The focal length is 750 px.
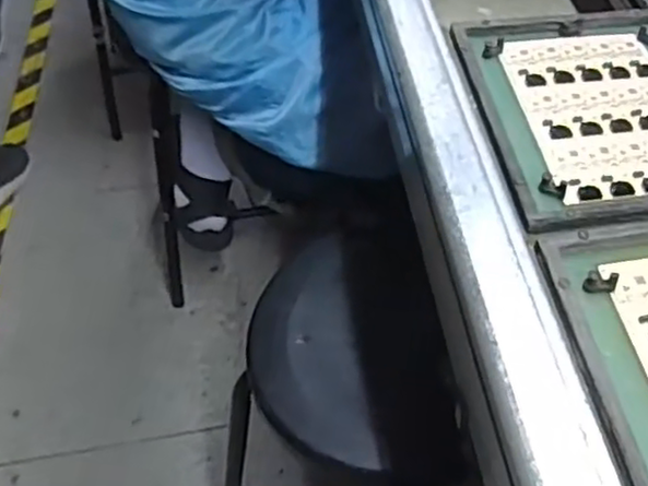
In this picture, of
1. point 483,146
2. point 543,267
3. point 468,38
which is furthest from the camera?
point 468,38

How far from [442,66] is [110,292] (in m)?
0.984

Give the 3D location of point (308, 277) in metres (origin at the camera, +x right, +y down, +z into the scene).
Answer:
(-0.013, 0.036, 0.805)

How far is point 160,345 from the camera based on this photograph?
4.338 ft

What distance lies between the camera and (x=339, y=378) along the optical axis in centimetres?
73.3

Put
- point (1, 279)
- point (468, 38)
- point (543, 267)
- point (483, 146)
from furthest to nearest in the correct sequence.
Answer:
point (1, 279), point (468, 38), point (483, 146), point (543, 267)

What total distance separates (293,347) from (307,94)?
36.2 cm

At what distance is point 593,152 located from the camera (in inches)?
20.40

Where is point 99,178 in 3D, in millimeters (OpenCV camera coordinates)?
(-430, -129, 1570)

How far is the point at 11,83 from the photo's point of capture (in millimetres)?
1949

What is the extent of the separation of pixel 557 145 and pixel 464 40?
5.33 inches

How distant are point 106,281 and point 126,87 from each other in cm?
43.1

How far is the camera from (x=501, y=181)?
49.5 centimetres

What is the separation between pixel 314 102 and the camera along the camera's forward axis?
3.192 ft

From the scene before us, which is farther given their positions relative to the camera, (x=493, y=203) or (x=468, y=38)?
(x=468, y=38)

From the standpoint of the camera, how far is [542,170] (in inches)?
19.71

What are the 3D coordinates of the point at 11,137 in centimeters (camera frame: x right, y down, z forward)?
(-65.6, -23.0, 174.2)

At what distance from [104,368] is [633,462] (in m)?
1.084

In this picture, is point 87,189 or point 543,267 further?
point 87,189

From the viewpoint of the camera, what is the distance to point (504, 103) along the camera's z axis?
1.827 feet

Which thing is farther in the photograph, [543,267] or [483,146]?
[483,146]

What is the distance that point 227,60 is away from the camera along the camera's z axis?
3.235ft

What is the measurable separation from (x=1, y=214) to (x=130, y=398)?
52.8 cm
